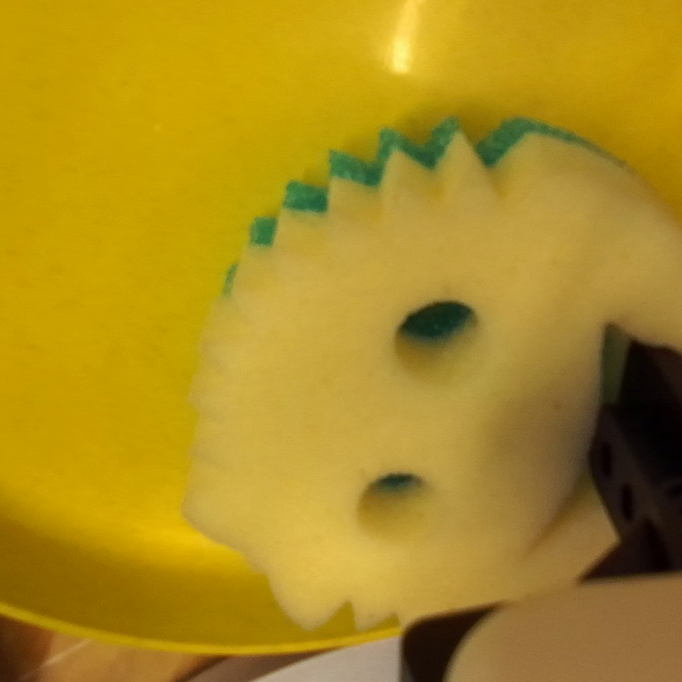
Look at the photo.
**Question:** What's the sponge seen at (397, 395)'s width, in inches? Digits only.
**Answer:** 2.9

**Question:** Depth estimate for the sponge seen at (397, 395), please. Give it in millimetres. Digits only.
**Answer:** 143

